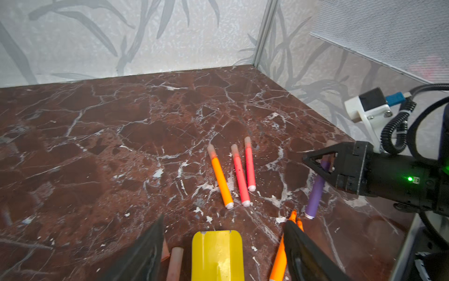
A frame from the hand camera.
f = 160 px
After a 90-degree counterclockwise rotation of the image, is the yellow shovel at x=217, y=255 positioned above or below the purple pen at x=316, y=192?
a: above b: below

b: below

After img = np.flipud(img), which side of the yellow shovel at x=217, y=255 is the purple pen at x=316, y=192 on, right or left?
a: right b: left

a: right

